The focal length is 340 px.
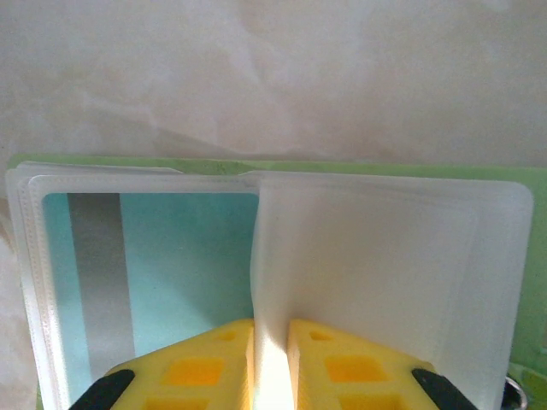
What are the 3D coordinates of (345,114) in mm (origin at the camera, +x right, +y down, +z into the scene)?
(17, -22, 78)

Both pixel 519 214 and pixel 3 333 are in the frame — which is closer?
pixel 519 214

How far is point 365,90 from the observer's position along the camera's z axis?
75mm

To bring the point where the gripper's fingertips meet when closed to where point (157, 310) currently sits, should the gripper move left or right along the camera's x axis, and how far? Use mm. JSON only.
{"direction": "left", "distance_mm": 32}

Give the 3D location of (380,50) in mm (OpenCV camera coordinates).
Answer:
(23, -34, 73)

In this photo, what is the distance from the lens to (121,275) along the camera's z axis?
0.089 metres

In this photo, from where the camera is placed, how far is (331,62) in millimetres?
76

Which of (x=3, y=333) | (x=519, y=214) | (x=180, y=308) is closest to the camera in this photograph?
(x=519, y=214)

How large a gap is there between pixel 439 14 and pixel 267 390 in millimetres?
99

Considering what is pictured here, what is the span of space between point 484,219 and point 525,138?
0.018 metres

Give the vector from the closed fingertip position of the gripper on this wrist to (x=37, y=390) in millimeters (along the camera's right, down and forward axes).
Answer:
(-98, 40, 44)

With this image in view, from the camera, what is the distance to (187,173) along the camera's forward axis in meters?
0.092

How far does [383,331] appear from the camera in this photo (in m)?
0.080

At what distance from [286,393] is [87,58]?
0.110 m

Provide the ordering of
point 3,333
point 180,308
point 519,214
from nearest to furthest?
point 519,214
point 180,308
point 3,333

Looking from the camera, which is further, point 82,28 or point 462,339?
point 82,28

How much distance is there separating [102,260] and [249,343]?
44 mm

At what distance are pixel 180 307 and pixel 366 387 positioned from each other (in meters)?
0.053

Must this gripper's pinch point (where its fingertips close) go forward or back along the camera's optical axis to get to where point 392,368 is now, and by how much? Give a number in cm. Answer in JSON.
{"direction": "back", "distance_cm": 2.9}

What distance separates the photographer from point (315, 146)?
8.1 centimetres

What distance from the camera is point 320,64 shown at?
77mm

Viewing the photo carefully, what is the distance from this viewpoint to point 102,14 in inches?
3.64

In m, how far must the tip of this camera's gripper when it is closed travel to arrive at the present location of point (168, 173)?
0.055

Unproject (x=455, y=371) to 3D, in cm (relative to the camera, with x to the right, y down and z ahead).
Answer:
(4.2, 3.7, 7.6)

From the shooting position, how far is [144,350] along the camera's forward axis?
94 mm
